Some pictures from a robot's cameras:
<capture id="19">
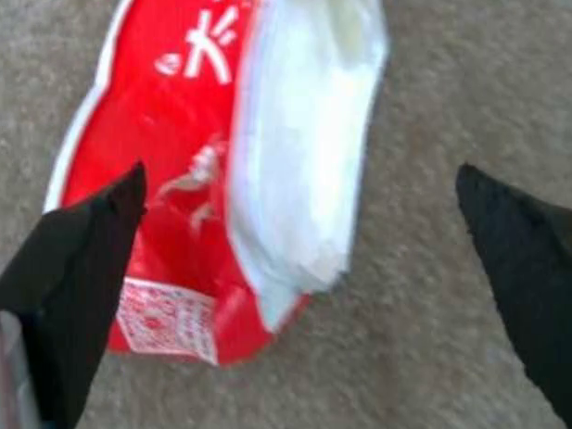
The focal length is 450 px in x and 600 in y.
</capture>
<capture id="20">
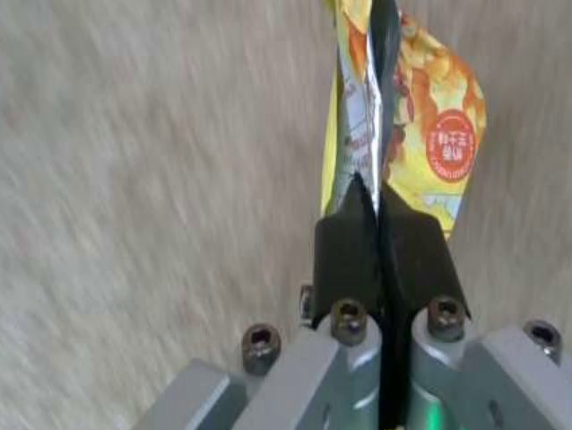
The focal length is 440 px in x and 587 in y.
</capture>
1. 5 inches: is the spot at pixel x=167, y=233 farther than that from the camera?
Yes
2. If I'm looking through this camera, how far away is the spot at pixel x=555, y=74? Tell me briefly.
Looks like 5.5 inches.
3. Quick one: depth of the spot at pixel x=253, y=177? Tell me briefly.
Somewhere near 7.0 inches.
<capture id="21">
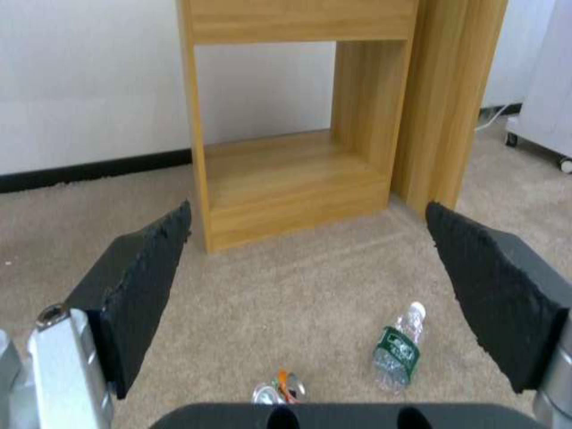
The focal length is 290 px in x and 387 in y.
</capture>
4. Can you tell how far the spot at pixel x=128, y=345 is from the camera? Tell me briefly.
Close to 3.1 inches.
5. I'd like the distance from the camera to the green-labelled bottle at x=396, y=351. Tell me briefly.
Roughly 18.9 inches.
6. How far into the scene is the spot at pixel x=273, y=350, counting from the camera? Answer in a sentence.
It's 21.5 inches away.
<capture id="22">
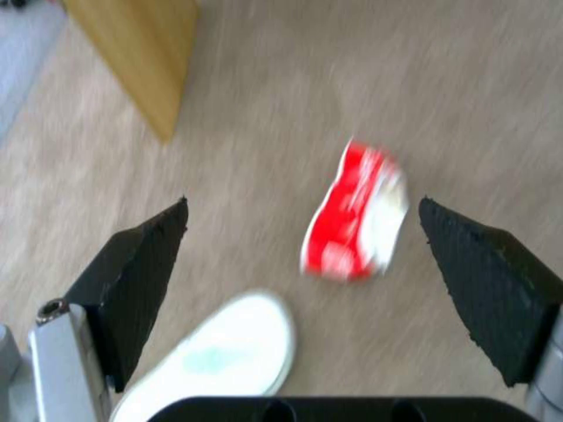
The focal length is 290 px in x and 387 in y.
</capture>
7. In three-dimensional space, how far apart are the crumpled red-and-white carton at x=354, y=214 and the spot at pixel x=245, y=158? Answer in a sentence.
It's about 8.7 inches.
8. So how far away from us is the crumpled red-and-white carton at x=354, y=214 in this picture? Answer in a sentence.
The camera is 13.7 inches from the crumpled red-and-white carton at x=354, y=214.
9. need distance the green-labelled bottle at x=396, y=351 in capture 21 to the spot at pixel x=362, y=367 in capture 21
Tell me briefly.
2.8 inches or so.
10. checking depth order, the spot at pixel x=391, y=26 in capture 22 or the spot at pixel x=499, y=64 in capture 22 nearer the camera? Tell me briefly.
The spot at pixel x=499, y=64 in capture 22, I think.
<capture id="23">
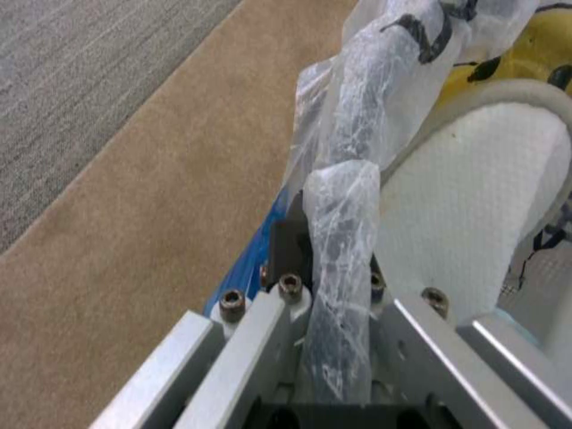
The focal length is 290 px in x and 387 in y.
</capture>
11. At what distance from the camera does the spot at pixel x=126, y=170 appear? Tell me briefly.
Depth: 19.4 inches.
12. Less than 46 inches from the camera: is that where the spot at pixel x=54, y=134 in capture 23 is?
Yes
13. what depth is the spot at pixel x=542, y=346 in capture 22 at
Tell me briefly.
2.8 inches or so.
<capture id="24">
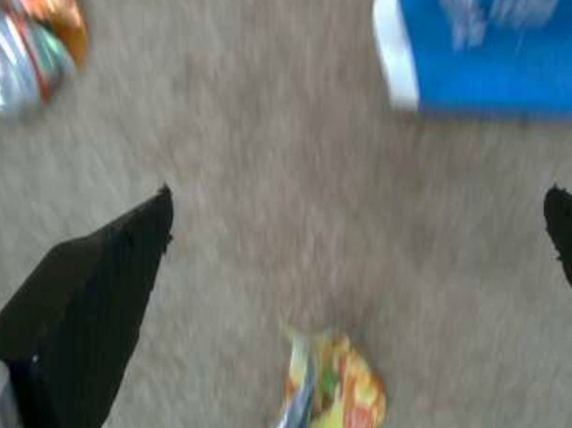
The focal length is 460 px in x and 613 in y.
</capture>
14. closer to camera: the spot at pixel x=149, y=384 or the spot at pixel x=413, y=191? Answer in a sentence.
The spot at pixel x=413, y=191 is in front.
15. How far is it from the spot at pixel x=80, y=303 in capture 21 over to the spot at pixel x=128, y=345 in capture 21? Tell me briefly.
Close to 0.6 inches.
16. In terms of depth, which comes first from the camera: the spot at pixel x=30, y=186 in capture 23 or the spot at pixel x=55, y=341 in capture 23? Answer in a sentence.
The spot at pixel x=55, y=341 in capture 23 is nearer the lens.
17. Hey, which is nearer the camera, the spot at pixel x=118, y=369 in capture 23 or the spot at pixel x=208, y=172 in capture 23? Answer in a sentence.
The spot at pixel x=118, y=369 in capture 23 is closest.
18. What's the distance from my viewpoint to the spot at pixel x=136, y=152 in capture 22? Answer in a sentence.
I'd say 23.5 inches.
